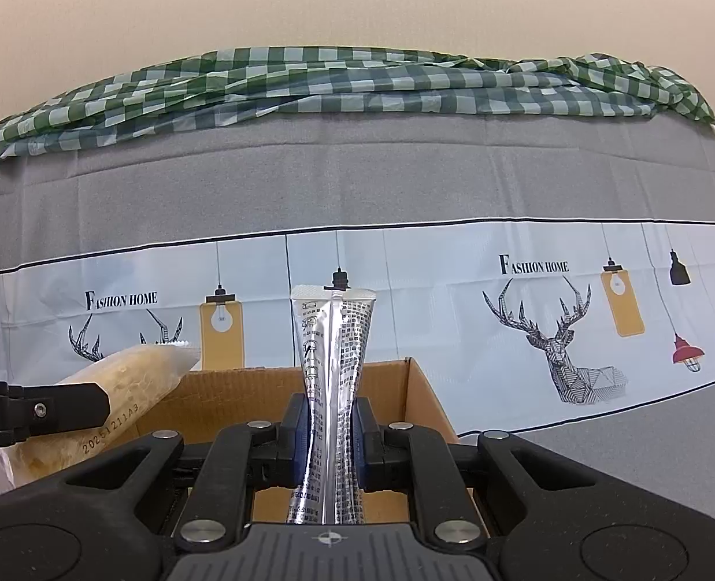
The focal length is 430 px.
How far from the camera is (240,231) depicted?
58.7cm

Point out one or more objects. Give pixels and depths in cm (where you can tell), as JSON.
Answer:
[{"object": "silver sachet", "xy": [332, 373]}, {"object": "green checked cloth", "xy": [311, 81], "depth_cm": 58.5}]

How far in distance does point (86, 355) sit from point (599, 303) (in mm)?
787

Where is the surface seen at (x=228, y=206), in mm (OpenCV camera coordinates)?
(-181, -120, 584)

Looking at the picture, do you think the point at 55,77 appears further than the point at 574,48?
No

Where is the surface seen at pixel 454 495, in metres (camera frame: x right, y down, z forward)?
(0.017, 0.035, 0.067)

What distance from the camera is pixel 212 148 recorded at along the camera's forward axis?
1.886ft

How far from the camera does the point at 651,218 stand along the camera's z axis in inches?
26.09

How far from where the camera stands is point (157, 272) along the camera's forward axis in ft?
1.883

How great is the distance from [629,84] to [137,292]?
98.6 centimetres

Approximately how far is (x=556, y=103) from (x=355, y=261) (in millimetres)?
461

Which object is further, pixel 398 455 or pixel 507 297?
pixel 507 297

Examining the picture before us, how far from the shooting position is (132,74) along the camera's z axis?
62.7 centimetres

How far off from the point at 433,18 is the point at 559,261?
1.705 ft

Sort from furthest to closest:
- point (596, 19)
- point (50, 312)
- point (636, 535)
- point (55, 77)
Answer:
1. point (596, 19)
2. point (55, 77)
3. point (50, 312)
4. point (636, 535)

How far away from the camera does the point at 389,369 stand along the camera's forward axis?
0.383 metres

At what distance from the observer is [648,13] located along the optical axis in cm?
75.6

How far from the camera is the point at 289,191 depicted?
0.593m
